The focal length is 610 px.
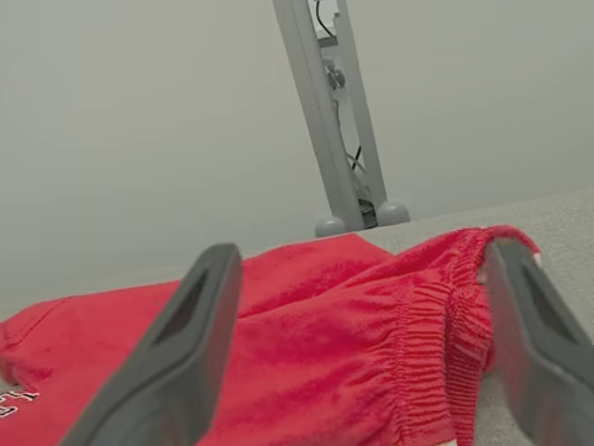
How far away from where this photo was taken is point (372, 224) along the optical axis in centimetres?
72.6

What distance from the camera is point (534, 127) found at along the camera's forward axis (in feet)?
2.122

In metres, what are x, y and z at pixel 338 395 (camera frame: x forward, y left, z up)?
(0.206, -0.014, -0.058)

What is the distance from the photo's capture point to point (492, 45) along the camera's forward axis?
613mm

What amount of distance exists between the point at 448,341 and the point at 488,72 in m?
0.483

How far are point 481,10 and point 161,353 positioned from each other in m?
0.604

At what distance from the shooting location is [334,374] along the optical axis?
0.212 m

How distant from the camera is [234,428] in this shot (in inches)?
8.68

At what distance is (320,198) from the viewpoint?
0.707 metres

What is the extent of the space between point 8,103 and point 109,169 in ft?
0.407

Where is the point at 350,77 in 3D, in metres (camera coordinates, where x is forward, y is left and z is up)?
(0.649, -0.057, 0.158)

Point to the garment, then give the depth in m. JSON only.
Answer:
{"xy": [305, 379], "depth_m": 0.217}

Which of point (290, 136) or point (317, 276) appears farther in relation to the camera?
point (290, 136)

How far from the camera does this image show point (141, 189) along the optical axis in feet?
2.335

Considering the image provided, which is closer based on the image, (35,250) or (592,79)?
(592,79)

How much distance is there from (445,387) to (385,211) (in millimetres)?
512

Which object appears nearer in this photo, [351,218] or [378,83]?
[378,83]

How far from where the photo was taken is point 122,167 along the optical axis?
0.702m
